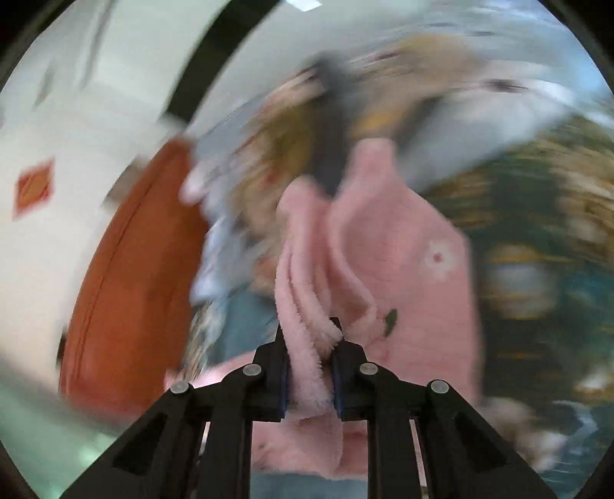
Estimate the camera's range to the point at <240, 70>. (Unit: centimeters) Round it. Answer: 96 centimeters
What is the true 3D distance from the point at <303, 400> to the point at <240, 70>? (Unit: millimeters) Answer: 1500 millimeters
